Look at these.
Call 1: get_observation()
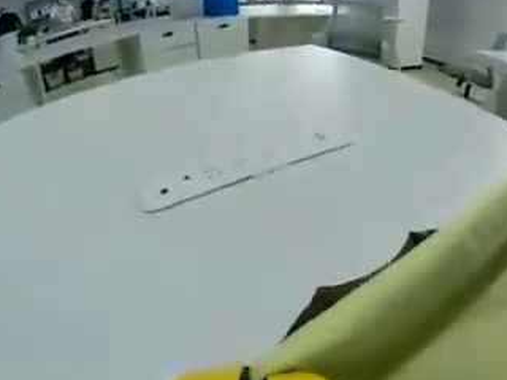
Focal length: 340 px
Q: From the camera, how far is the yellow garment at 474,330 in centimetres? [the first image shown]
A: Approx. 16.1 centimeters.
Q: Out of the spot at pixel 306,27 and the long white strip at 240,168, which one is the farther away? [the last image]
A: The spot at pixel 306,27.
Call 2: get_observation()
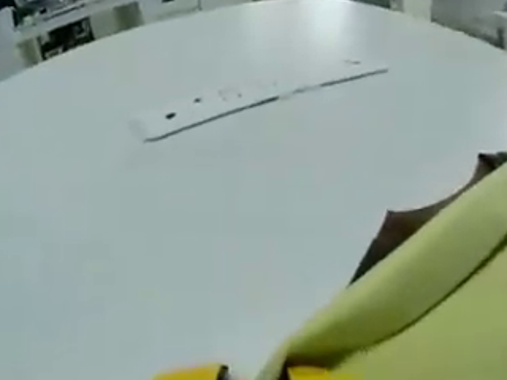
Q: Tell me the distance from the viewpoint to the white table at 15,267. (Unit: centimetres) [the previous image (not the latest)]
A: Approx. 27.6 centimeters.
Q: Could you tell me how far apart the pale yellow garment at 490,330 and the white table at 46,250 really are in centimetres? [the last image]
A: Approx. 25.2 centimeters.
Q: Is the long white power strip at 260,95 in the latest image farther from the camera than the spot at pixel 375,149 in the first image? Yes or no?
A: No.
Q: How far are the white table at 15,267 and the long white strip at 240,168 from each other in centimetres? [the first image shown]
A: Approx. 28.5 centimeters.
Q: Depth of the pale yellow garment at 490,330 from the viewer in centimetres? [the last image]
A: Approx. 11.5 centimeters.
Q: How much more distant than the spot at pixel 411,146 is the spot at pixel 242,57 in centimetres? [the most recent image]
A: Approx. 18.5 centimeters.
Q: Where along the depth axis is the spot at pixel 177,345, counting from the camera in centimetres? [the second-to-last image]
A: Approx. 21.4 centimeters.
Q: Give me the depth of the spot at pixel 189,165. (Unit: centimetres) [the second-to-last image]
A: Approx. 42.2 centimeters.
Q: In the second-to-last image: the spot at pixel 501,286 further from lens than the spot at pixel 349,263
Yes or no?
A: No.
